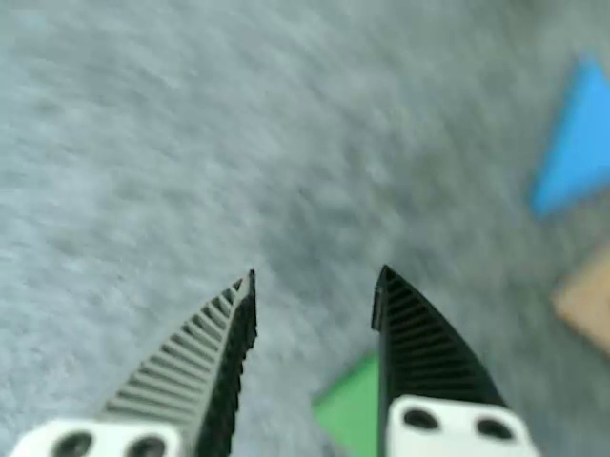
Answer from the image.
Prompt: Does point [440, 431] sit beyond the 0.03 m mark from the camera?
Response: Yes.

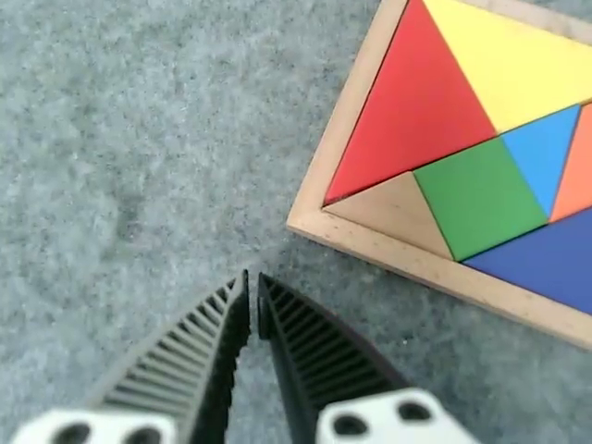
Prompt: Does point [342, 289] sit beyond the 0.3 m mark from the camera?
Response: No.

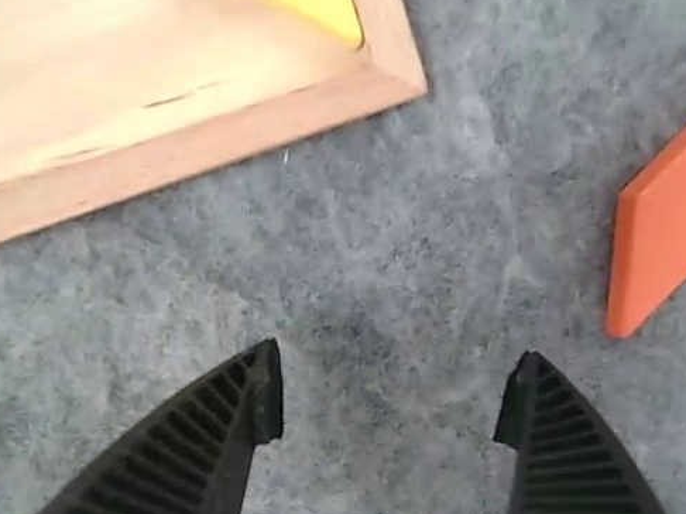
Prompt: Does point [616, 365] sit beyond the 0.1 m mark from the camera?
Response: Yes.

